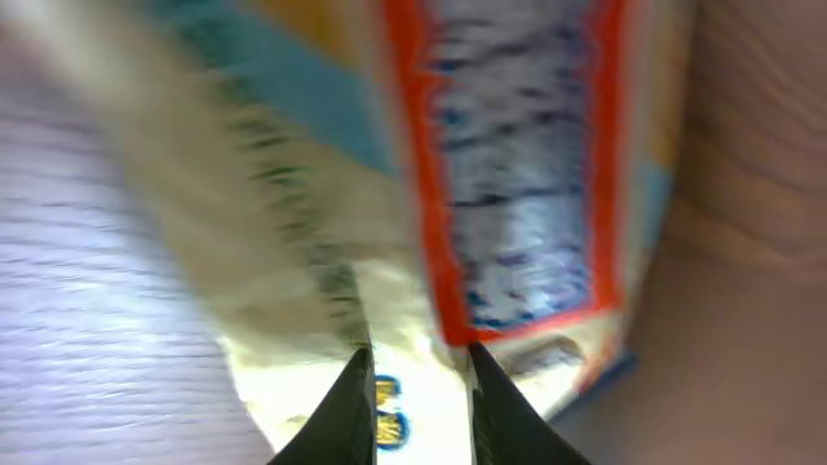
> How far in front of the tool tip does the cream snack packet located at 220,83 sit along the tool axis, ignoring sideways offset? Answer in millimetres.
18
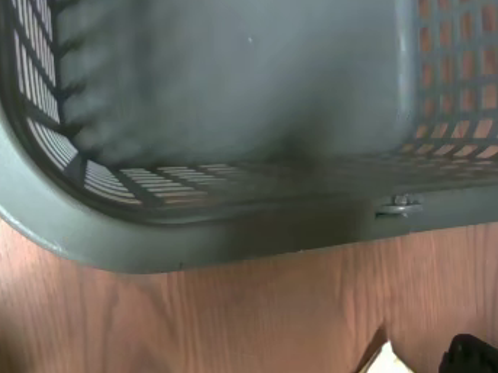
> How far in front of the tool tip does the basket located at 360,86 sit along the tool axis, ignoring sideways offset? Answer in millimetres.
413
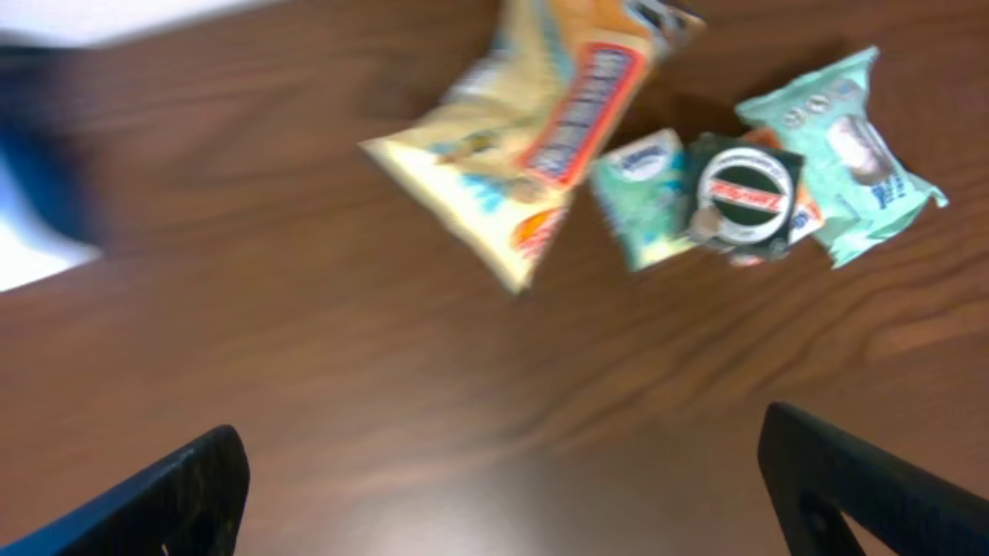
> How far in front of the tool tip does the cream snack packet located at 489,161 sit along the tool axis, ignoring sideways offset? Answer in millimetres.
214
